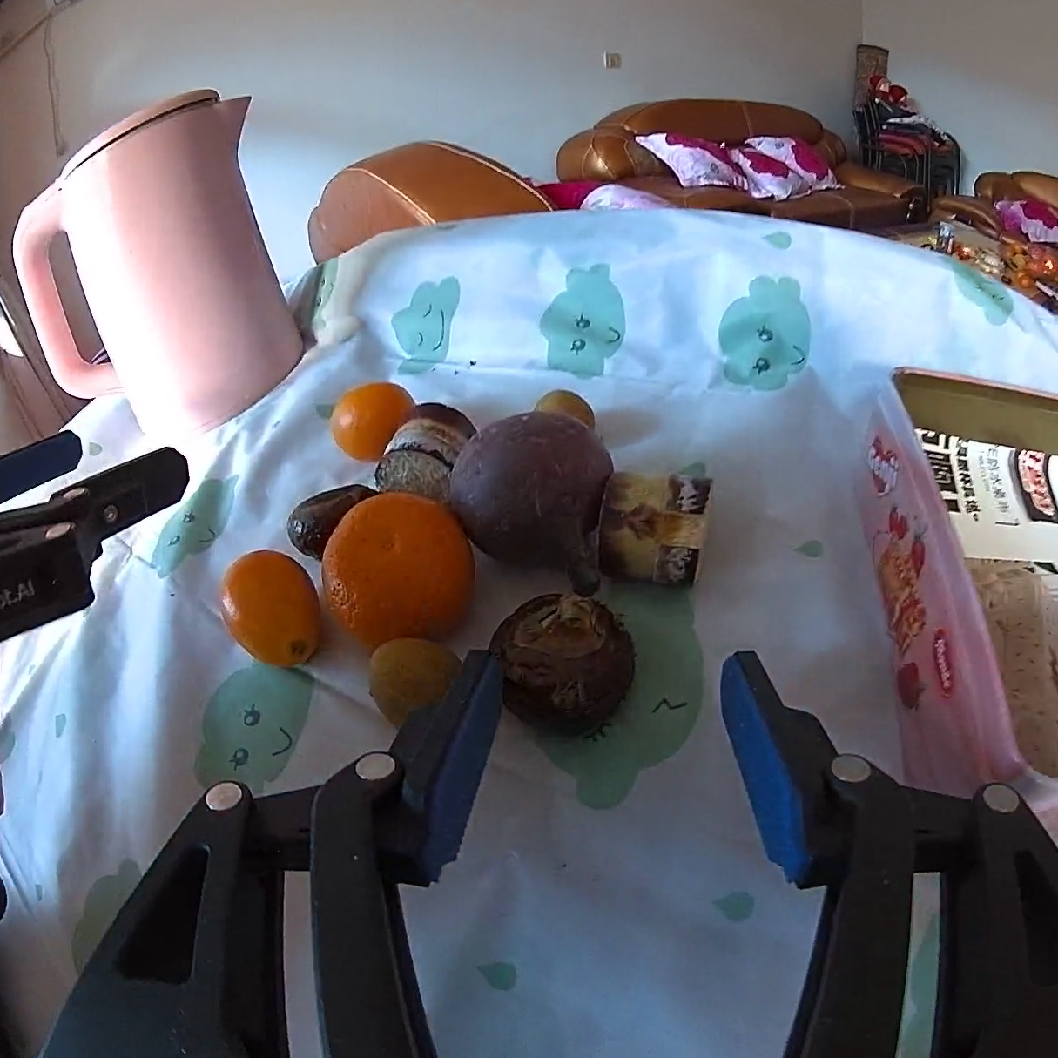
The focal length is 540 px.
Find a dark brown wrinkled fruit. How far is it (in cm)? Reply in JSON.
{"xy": [565, 655], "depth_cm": 12.9}
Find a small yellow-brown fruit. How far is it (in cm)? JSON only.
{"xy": [410, 670], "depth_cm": 12.6}
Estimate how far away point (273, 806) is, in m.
0.063
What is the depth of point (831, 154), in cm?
256.8
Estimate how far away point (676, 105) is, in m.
2.095
